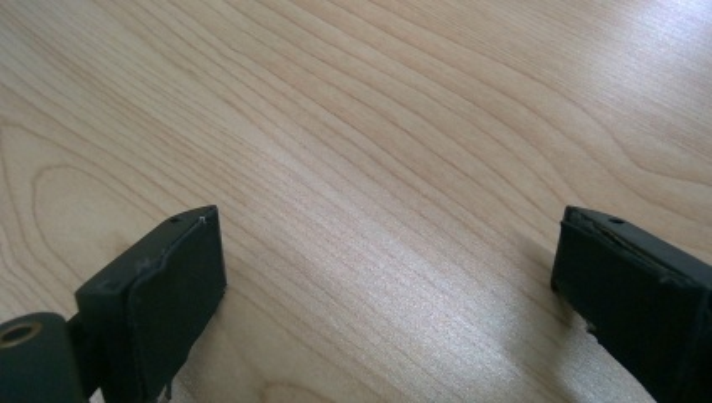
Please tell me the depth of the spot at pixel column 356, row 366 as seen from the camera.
Around 3.5 inches
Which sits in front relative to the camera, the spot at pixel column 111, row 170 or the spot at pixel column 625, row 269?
The spot at pixel column 625, row 269
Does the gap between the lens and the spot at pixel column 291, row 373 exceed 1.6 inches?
Yes
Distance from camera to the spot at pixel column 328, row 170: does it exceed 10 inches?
No
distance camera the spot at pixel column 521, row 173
Around 4.5 inches
